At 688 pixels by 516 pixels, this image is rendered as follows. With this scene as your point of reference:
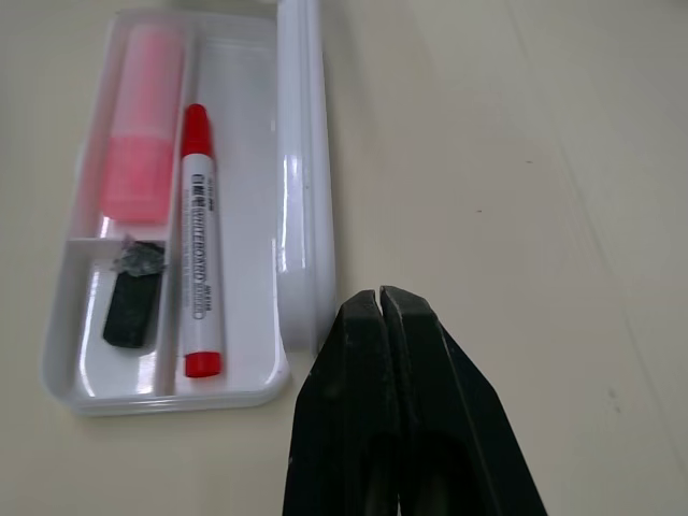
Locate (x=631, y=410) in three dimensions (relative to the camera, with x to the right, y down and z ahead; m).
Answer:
(0.138, 0.072, 0.198)

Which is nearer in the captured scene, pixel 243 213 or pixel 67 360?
pixel 67 360

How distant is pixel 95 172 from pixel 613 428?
0.258 m

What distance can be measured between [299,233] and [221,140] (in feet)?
0.448

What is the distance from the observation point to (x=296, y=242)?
0.089m

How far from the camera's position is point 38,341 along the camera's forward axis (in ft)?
0.516

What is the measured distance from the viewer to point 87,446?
0.146 meters

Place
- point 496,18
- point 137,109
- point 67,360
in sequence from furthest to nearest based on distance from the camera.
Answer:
1. point 496,18
2. point 137,109
3. point 67,360

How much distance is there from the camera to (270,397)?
0.161 meters

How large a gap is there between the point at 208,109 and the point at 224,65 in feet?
0.103

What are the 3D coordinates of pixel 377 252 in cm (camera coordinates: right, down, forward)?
(1.8, -0.3, 20.0)

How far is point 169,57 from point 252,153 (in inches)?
2.78

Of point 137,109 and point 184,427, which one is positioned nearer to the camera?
point 184,427

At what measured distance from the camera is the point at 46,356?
15.2cm

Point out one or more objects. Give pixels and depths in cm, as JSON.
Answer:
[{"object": "red marker", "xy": [198, 242], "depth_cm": 17.2}, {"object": "pink highlighter", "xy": [141, 166], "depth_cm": 17.9}]

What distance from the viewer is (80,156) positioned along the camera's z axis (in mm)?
192

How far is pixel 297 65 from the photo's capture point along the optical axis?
11.0 cm

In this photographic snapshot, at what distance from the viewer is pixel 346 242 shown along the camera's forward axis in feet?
0.652
